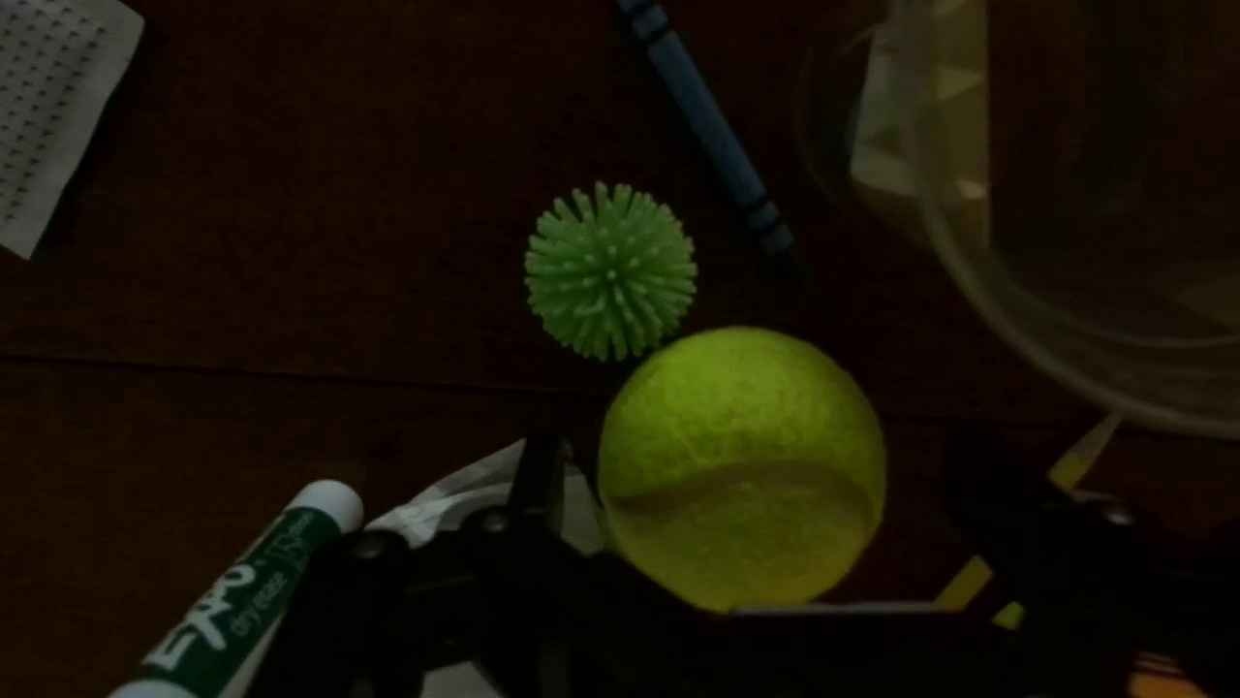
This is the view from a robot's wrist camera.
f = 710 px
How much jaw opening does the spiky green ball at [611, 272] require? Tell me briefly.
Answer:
About 39 millimetres.
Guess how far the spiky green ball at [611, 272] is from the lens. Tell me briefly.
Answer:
Depth: 158 millimetres.
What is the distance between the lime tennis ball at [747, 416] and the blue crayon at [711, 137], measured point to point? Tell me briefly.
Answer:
The distance is about 72 millimetres.
